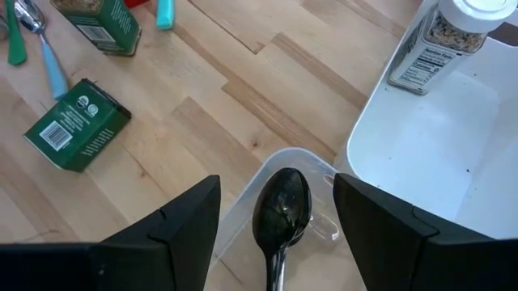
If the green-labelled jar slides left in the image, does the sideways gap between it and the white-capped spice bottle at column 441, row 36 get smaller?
No
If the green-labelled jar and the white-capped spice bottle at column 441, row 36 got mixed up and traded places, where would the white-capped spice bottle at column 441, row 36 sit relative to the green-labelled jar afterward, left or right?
Left
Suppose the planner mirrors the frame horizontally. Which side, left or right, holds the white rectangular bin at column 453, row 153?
Left
